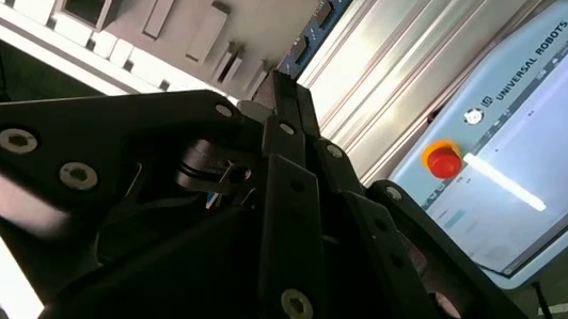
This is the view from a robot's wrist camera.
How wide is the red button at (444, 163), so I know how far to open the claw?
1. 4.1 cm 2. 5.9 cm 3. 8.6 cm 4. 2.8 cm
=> 4
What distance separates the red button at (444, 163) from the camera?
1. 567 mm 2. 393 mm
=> 2
